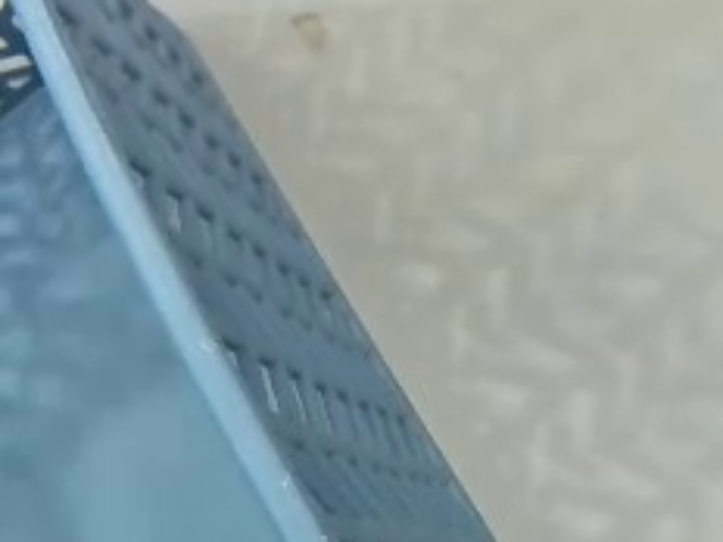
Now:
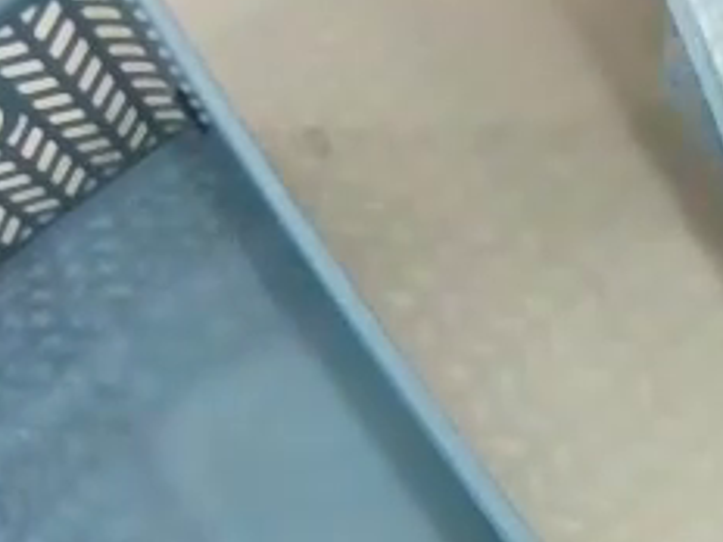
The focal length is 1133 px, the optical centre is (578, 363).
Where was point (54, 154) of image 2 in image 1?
out of view
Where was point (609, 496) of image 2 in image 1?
out of view
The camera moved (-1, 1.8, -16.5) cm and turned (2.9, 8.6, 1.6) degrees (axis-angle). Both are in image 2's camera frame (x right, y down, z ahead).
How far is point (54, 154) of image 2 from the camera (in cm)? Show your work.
In image 1: out of view, so can't triangulate
Depth by eye ~ 39.2 cm
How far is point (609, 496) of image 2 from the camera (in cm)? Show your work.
In image 1: out of view, so can't triangulate
Depth by eye ~ 40.9 cm
